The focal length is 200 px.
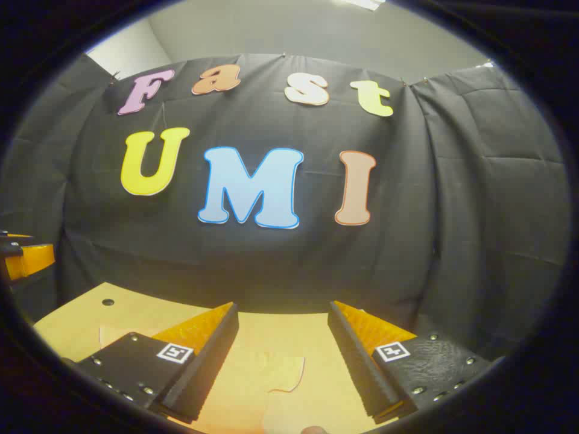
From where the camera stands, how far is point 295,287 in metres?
0.726

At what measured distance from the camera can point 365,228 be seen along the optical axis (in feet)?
2.547

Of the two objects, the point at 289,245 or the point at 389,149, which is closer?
the point at 289,245

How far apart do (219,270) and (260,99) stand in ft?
3.014

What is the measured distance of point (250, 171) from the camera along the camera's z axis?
0.751m

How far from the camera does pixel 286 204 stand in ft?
2.421

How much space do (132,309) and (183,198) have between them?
1.820 feet

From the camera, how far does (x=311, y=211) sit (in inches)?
29.52

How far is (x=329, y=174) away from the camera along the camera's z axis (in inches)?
30.61

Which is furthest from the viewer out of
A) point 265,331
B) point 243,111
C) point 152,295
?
point 243,111

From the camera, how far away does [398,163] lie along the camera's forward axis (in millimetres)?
813

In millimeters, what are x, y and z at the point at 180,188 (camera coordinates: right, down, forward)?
(-446, -136, 697)

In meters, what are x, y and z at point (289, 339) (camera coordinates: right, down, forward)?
(0.004, 0.443, 0.508)

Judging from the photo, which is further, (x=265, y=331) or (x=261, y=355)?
(x=265, y=331)

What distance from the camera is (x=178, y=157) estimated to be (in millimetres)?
711

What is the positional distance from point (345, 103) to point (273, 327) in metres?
1.226

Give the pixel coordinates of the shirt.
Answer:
(286,374)

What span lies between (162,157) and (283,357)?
3.200 ft
